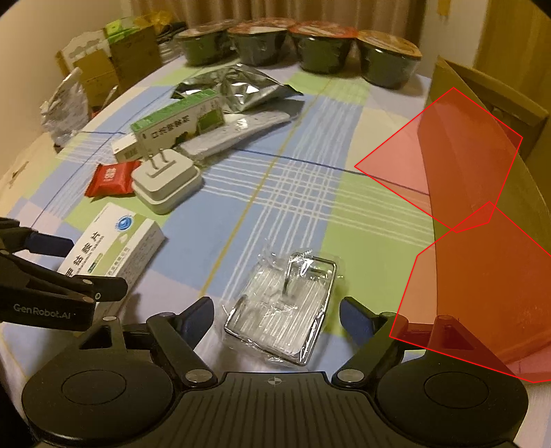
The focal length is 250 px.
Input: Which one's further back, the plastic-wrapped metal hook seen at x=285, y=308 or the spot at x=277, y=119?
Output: the spot at x=277, y=119
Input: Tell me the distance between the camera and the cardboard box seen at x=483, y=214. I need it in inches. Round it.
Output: about 5 inches
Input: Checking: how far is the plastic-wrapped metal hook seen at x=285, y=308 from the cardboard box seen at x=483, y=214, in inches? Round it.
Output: about 6 inches
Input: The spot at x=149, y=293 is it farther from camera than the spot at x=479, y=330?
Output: yes
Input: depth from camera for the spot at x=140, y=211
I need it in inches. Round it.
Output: about 10 inches
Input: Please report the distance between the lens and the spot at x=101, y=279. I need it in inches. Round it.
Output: about 6 inches
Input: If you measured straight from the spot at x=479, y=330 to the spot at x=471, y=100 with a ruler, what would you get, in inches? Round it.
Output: about 7 inches
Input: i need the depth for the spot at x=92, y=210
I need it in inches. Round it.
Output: about 10 inches
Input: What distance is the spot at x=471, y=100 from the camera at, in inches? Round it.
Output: about 6 inches
